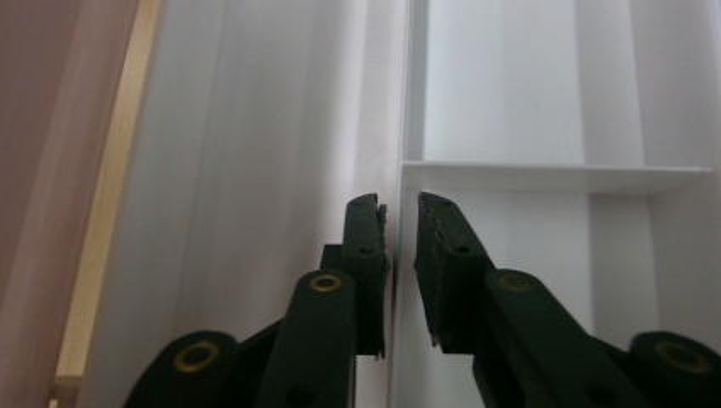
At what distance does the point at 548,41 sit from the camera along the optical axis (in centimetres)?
17.0

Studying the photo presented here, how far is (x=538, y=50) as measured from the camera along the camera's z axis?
6.67 inches

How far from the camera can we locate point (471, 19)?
173 mm

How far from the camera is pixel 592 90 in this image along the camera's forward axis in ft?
0.542
